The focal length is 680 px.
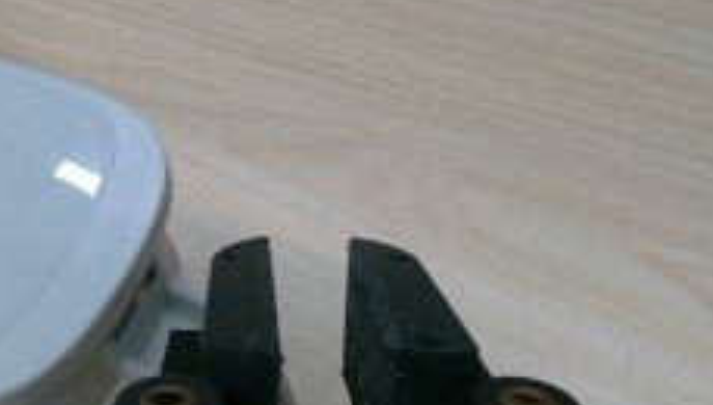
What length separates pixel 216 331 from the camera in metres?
0.077

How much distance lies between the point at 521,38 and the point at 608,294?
0.415ft

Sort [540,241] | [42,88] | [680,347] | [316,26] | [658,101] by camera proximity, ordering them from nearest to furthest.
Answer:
1. [42,88]
2. [680,347]
3. [540,241]
4. [658,101]
5. [316,26]

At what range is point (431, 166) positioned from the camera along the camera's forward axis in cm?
27.6

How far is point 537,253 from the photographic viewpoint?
0.836ft

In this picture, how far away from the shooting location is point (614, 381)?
22.8 cm

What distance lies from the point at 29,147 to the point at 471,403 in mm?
109

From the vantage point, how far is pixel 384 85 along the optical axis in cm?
30.1

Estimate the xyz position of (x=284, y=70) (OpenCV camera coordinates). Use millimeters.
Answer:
(-33, -59, 305)

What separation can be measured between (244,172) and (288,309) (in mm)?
64

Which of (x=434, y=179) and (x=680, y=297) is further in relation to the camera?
(x=434, y=179)

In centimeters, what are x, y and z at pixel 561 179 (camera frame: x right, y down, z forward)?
(7.7, -0.8, 27.4)

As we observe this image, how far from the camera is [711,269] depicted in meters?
0.254

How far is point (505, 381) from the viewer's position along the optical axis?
0.077m

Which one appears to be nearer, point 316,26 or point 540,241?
point 540,241

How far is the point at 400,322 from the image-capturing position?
0.083 m

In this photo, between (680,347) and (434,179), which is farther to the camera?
(434,179)

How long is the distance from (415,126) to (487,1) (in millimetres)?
82

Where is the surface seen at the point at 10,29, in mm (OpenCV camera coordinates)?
(-171, -87, 320)

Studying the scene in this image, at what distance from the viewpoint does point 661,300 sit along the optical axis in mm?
246

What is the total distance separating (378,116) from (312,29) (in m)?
0.061

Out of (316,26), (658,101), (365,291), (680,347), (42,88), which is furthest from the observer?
(316,26)

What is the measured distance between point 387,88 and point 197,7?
10.5 centimetres
